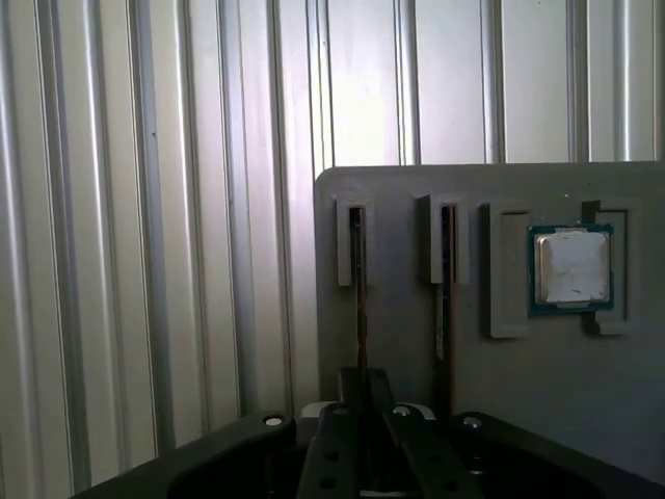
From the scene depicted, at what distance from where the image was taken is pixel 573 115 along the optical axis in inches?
7.27

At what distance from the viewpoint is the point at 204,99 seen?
0.182m

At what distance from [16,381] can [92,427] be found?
0.041 meters

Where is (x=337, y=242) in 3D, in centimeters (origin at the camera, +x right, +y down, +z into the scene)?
(0.2, -0.5, 17.1)

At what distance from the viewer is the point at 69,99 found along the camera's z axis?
0.592 feet

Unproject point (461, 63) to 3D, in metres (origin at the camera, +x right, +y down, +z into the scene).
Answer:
(0.057, -0.085, 0.182)

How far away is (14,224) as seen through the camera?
183mm

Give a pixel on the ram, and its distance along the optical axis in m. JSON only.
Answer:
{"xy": [357, 271], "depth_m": 0.170}

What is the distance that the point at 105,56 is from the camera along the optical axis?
0.590 feet

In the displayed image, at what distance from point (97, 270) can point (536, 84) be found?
0.216 m

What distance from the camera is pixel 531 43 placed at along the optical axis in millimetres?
183

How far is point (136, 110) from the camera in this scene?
0.182m

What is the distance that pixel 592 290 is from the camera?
0.170 m

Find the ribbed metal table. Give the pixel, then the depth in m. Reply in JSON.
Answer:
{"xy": [147, 261], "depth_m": 0.185}

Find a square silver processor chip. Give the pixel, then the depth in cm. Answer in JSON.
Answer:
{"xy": [570, 267], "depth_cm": 16.9}

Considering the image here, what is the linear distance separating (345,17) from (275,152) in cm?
6.7

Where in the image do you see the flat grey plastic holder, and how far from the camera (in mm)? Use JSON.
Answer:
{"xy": [500, 405], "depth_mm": 183}

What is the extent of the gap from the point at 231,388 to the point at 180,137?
0.116m
